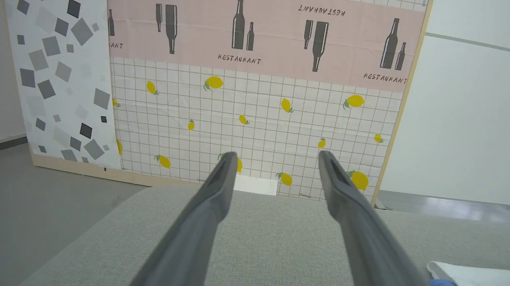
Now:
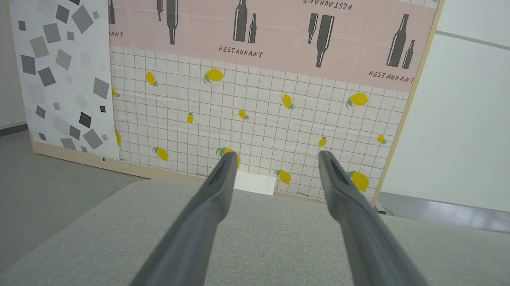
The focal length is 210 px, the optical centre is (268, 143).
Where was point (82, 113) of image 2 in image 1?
[83, 124]
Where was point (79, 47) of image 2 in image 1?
[79, 59]
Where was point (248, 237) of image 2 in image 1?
[262, 235]
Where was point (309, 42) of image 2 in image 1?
[305, 48]
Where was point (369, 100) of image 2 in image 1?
[365, 101]
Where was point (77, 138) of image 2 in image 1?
[78, 149]
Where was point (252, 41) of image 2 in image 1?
[250, 49]
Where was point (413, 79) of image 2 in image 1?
[406, 79]
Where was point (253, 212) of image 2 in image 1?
[263, 212]
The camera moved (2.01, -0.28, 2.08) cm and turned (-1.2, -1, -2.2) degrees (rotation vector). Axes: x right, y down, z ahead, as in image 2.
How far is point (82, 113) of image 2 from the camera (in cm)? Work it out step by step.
In image 1: (83, 124)
Lens distortion: too large to triangulate
Depth ≈ 99.6 cm
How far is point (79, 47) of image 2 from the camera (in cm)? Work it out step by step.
In image 1: (79, 59)
Lens distortion: too large to triangulate
Depth ≈ 88.8 cm
